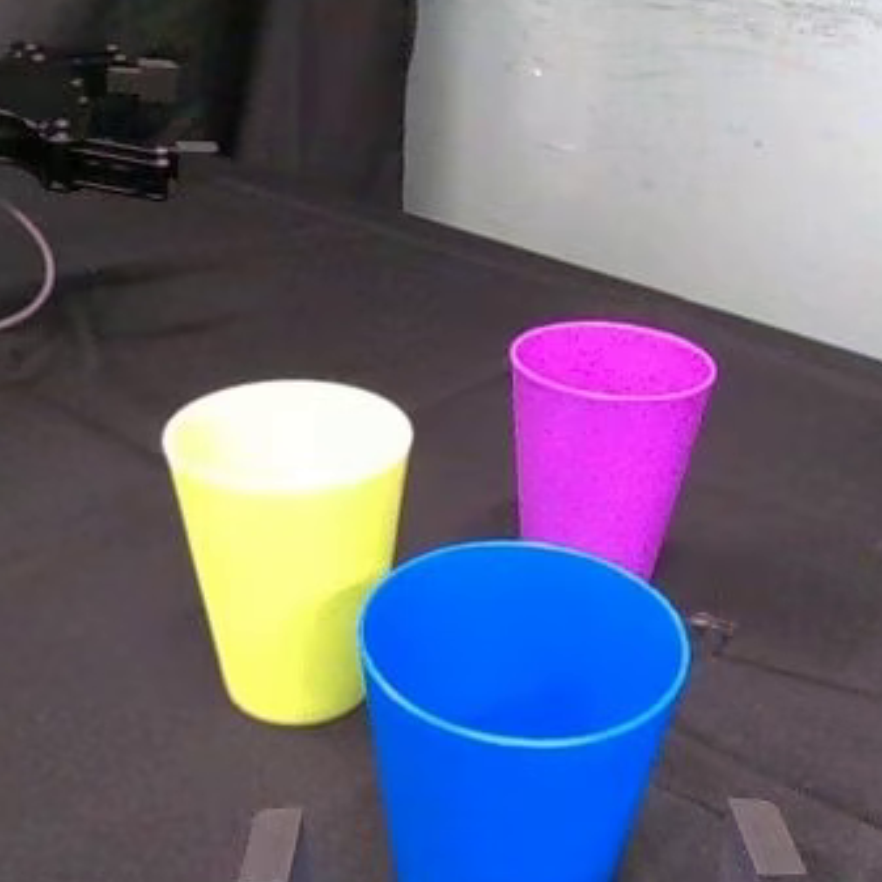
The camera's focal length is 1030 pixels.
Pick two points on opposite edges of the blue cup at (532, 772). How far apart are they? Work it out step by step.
Real span ≈ 5.2 cm
Endpoints: (370, 714), (633, 809)
Span in pixels = √((633 - 370)² + (809 - 714)²) = 280 px
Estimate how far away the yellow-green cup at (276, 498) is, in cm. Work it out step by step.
Real span ≈ 9.4 cm
Endpoints: (242, 707), (297, 379)
Span in pixels = √((297 - 242)² + (707 - 379)²) = 333 px
Distance = focal length × real span / span in pixels = 1030 × 9.4 / 333 = 29.1 cm
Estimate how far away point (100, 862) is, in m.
0.247
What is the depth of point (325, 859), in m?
0.251
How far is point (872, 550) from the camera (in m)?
0.384
